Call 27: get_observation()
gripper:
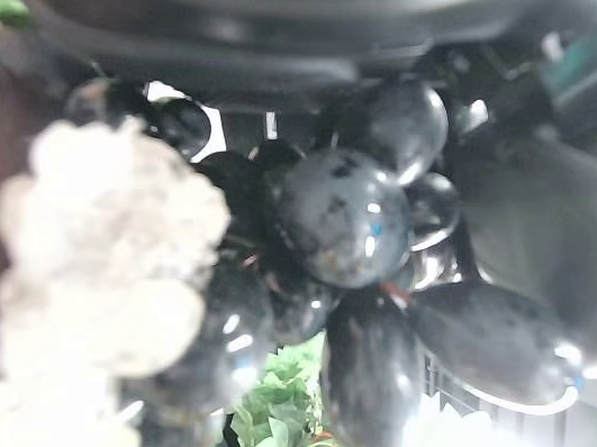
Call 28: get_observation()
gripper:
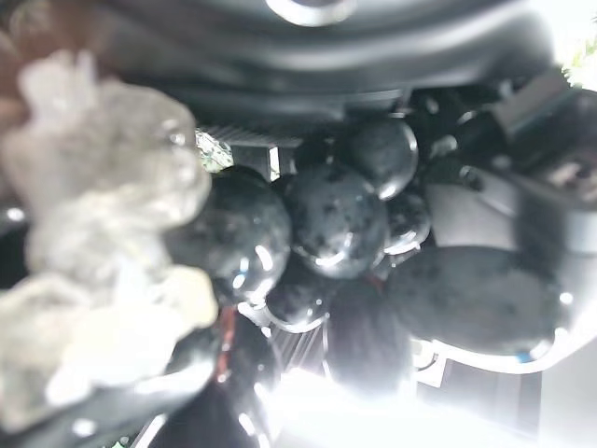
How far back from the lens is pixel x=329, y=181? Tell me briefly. Looking through the camera, pixel x=329, y=181 is about 6.4 cm away.
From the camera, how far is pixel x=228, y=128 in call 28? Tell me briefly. Pixel x=228, y=128 in call 28 is at a depth of 6.8 cm.
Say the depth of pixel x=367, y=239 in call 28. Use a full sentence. Relative to the camera, pixel x=367, y=239 in call 28 sits at a depth of 6.5 cm.
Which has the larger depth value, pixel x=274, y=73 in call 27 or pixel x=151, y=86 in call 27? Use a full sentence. Of pixel x=274, y=73 in call 27 and pixel x=151, y=86 in call 27, the camera is farther from pixel x=151, y=86 in call 27.
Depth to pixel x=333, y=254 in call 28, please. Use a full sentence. Relative to the camera, pixel x=333, y=254 in call 28 sits at a depth of 6.4 cm.
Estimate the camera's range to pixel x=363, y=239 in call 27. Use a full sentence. The picture puts pixel x=363, y=239 in call 27 at a depth of 6.1 cm.
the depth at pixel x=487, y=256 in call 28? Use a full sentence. The picture puts pixel x=487, y=256 in call 28 at a depth of 6.2 cm.
